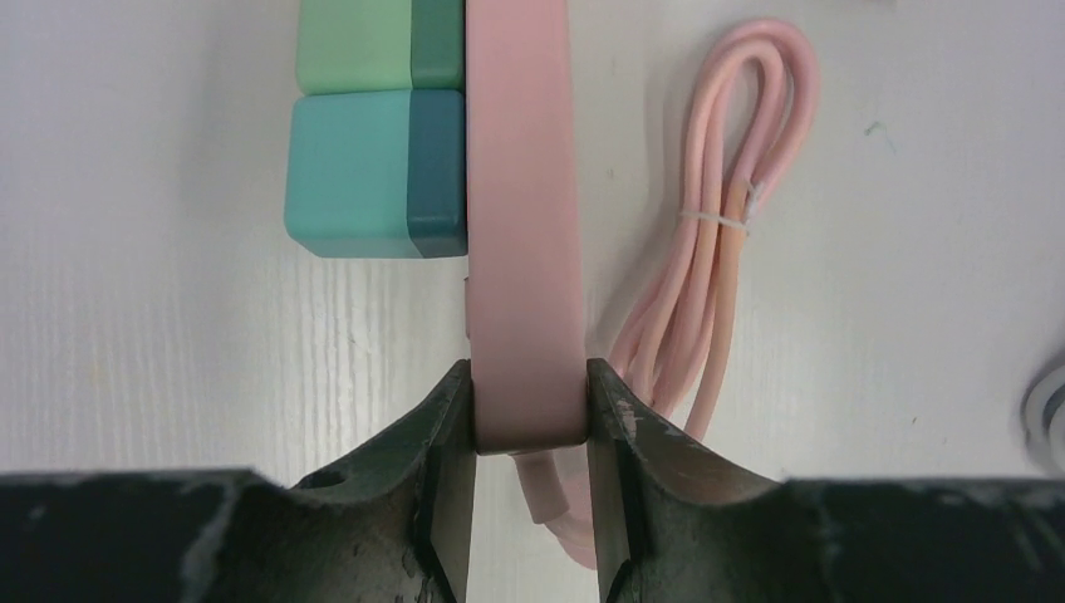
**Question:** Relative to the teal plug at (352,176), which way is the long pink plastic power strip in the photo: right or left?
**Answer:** Right.

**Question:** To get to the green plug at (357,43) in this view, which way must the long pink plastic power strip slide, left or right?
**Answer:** Left.

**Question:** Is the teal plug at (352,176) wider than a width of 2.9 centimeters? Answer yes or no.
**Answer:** Yes.

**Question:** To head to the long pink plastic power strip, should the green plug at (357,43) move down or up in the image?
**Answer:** Down.

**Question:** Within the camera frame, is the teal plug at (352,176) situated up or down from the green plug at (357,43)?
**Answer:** Down.

